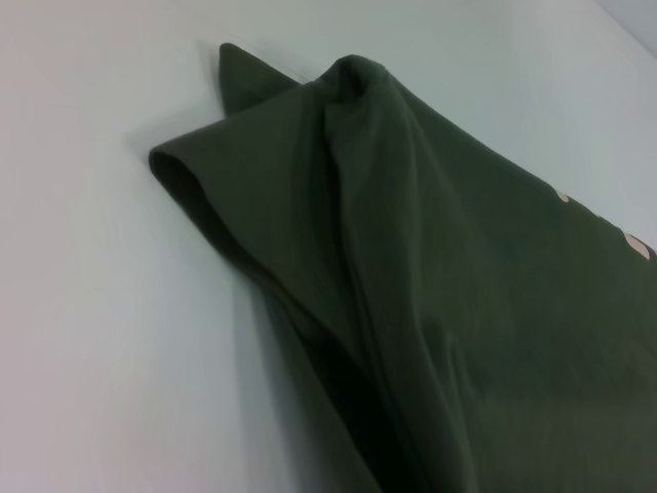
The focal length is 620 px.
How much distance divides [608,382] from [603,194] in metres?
0.208

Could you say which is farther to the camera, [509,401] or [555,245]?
[555,245]

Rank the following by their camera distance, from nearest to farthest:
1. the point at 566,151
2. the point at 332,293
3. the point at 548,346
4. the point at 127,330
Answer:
the point at 127,330 < the point at 332,293 < the point at 548,346 < the point at 566,151

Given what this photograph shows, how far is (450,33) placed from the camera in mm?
465

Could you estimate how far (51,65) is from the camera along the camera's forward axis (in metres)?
0.213

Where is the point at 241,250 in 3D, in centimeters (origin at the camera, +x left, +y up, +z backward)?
(2.8, 0.0, -22.2)

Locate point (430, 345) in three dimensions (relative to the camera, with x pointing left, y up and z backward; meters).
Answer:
(-0.044, -0.038, -0.251)

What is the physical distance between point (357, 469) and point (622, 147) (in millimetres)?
504

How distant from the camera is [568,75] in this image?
60.4 cm

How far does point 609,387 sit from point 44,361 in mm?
277

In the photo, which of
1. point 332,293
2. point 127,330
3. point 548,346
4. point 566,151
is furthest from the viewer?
point 566,151

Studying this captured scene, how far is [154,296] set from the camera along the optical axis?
0.626ft

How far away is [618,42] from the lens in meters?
0.834

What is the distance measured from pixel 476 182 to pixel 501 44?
0.215m

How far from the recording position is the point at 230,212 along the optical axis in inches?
8.85

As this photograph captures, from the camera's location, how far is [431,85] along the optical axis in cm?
39.7

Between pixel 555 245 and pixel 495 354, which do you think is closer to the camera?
pixel 495 354

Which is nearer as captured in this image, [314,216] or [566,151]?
[314,216]

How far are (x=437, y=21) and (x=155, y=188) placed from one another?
1.056ft

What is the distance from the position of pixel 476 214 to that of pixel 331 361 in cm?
15.9

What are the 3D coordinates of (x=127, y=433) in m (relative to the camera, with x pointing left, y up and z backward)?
(0.050, -0.048, -0.164)

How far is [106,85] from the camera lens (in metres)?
0.224

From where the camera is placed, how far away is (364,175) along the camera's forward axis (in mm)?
274
